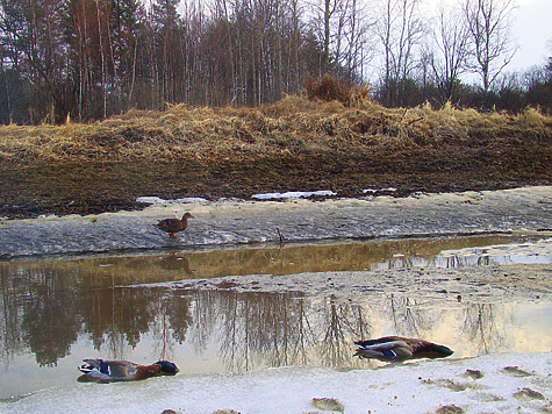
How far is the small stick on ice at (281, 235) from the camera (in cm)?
805.5
